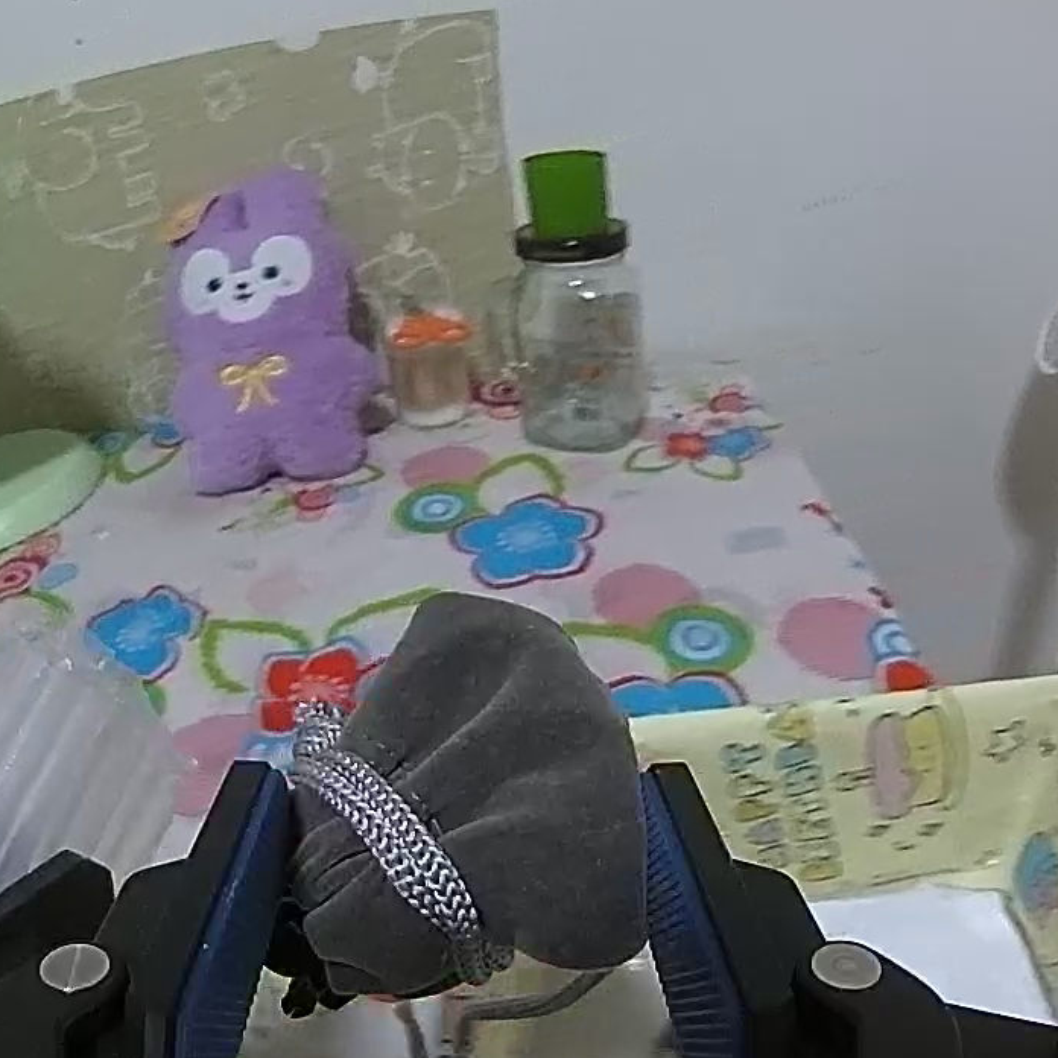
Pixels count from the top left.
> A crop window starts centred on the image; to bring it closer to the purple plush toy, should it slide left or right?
left
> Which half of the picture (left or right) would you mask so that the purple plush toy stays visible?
right
